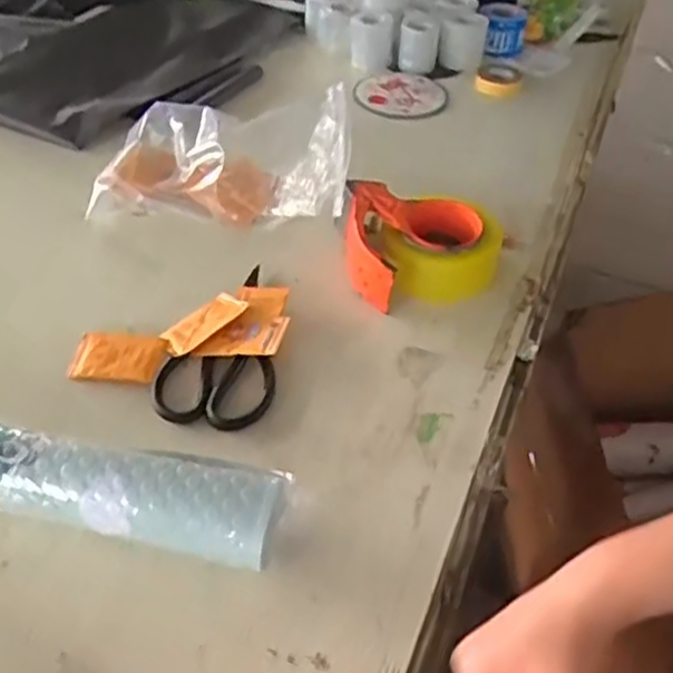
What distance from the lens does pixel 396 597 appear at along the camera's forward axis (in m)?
0.535

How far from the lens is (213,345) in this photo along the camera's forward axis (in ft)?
2.285

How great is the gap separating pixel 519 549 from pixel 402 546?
69.7 cm

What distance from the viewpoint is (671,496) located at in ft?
4.192

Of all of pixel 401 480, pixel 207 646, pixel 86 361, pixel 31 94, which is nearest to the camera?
pixel 207 646

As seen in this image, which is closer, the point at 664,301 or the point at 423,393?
the point at 423,393

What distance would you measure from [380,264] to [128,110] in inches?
19.79

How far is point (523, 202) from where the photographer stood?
42.65 inches

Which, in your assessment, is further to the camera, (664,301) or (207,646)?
(664,301)

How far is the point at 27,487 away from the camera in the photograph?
0.538 metres

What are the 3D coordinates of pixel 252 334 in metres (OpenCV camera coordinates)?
(-0.078, -0.001, 0.705)

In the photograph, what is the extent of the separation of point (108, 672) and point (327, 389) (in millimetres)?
289

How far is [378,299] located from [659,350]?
2.365ft

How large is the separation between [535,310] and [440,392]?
0.170 metres

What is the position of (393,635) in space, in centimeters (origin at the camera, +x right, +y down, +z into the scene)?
(3.9, 20.3, 51.2)

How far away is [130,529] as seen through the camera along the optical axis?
531 mm

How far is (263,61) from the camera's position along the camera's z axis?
1.205 m

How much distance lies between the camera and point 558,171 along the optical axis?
1020 millimetres

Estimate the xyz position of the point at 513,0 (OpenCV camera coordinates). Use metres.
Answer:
(0.309, -0.588, 1.346)

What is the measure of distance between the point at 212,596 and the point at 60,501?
126 mm

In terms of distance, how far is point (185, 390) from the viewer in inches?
25.85

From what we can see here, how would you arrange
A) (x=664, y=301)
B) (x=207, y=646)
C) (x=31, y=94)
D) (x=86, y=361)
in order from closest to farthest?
(x=207, y=646) → (x=86, y=361) → (x=31, y=94) → (x=664, y=301)

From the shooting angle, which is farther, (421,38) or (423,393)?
(421,38)
